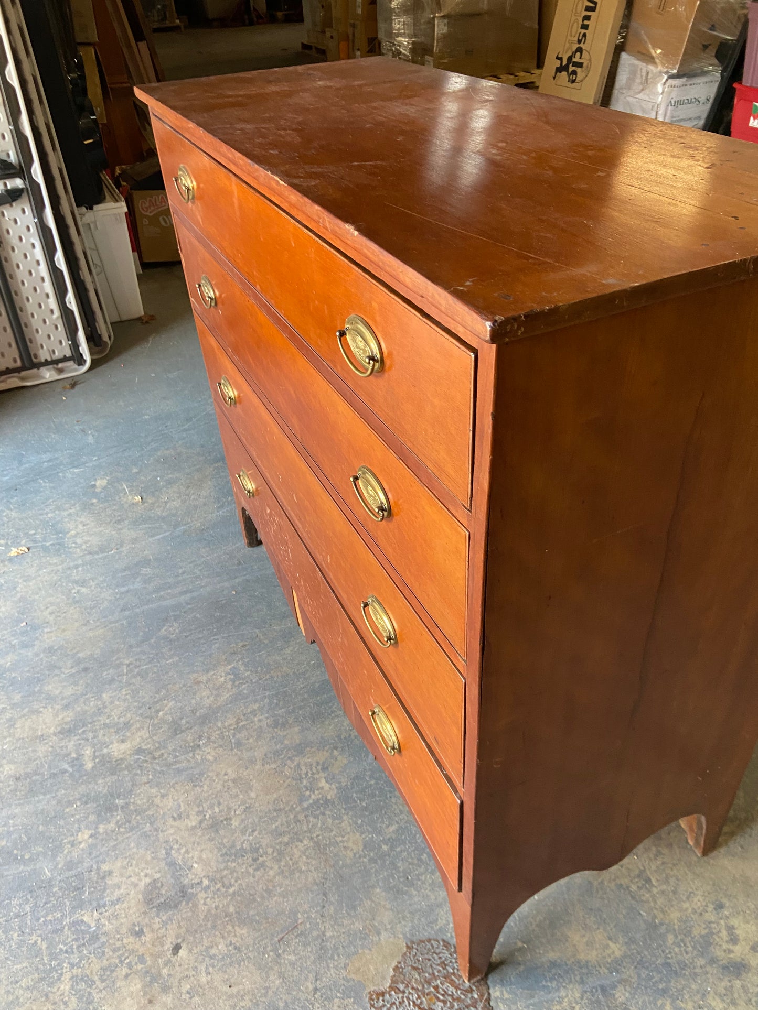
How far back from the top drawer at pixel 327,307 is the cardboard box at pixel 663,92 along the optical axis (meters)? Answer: 1.54 meters
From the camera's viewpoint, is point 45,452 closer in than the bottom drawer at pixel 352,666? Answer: no
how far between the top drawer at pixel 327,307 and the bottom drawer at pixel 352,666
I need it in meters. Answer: 0.68 meters
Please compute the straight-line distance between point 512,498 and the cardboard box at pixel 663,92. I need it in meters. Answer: 2.22 meters
